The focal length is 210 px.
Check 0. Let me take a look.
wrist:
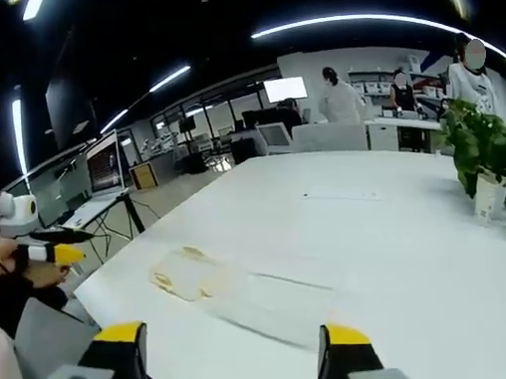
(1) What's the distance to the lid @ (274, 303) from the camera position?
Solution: The camera is 28.2 centimeters from the lid @ (274, 303).
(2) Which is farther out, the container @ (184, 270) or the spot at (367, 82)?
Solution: That would be the spot at (367, 82).
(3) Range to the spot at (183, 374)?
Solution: About 18.2 centimeters.
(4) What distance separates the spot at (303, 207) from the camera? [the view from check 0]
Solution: Depth: 55.6 centimeters.
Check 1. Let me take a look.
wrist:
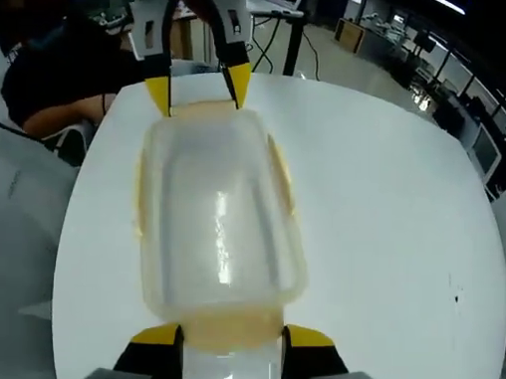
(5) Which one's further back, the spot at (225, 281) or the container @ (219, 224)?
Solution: The container @ (219, 224) is more distant.
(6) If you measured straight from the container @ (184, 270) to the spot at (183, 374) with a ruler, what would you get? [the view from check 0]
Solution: roughly 23.5 centimeters
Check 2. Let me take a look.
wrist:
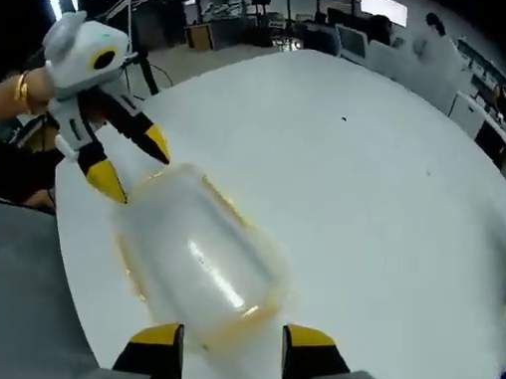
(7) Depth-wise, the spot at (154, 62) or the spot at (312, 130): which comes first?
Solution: That would be the spot at (312, 130).
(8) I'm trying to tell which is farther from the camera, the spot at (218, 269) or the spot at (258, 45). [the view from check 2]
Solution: The spot at (258, 45), it's more distant.
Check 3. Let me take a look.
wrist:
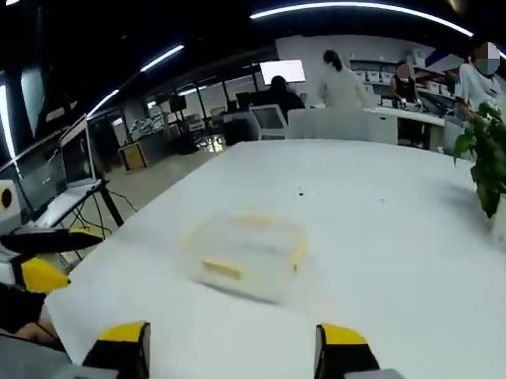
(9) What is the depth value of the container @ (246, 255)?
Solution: That's 35.8 centimeters.
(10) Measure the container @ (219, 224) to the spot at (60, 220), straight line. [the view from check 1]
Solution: Roughly 22.8 centimeters.
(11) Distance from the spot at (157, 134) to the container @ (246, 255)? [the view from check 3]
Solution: Approximately 479.3 centimeters.
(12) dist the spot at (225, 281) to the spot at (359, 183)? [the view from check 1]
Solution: I get 22.1 centimeters.
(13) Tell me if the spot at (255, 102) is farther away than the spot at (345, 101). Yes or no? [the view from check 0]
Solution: Yes.
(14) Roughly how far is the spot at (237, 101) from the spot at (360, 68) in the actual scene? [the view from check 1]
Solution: About 352.6 centimeters, straight-line.
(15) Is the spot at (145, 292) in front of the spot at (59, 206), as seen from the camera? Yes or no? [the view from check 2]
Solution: Yes.
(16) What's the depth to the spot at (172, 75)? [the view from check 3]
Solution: Maybe 465.9 centimeters.
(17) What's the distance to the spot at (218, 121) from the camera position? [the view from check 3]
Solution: Depth: 458.2 centimeters.
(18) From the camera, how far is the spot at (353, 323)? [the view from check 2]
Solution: About 17.0 centimeters from the camera.
